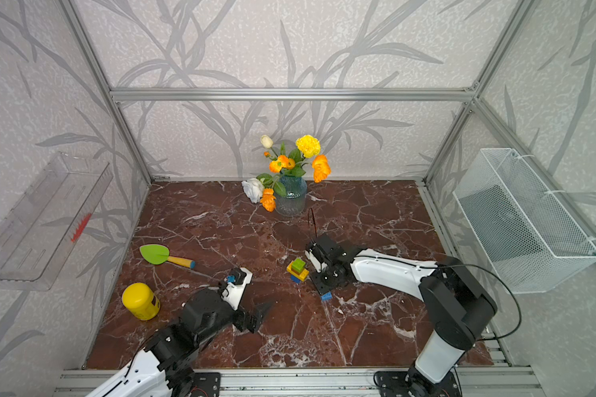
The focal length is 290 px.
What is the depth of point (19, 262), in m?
0.62
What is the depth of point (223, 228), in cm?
108.1
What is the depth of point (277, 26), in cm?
83.0
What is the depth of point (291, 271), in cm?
90.5
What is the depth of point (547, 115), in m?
0.74
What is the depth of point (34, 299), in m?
0.70
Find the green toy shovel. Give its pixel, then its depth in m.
(154, 254), 1.004 m
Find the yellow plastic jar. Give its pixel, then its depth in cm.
(138, 298), 79.9 cm
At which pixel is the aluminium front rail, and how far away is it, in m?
(496, 388), 0.767 m
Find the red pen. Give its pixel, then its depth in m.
(79, 229), 0.680 m
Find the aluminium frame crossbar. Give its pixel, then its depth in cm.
(114, 96), 95.0 cm
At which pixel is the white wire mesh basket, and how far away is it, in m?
(541, 255), 0.611 m
